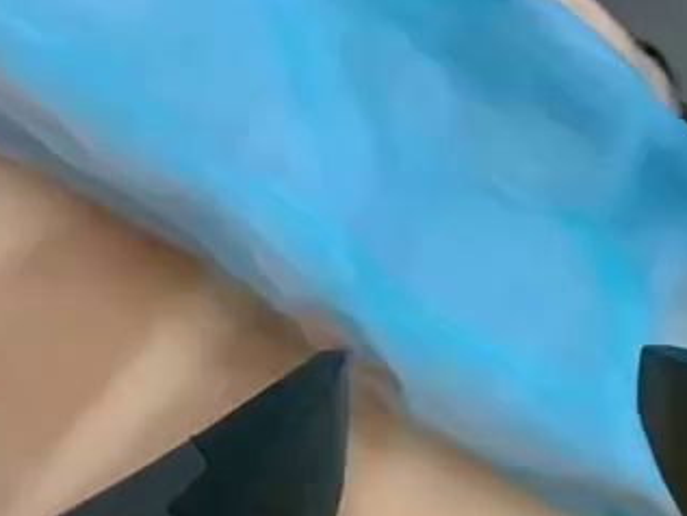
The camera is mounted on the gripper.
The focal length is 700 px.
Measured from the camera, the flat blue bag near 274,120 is 27.0 cm away.
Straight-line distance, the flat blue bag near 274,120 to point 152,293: 8.5 cm.
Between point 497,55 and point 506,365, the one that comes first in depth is point 506,365.
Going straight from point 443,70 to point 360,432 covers 17.7 cm.
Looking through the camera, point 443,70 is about 32.7 cm away.
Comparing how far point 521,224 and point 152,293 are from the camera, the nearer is point 152,293.
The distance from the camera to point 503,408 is 25.5 cm.
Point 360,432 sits 23.8 cm from the camera.
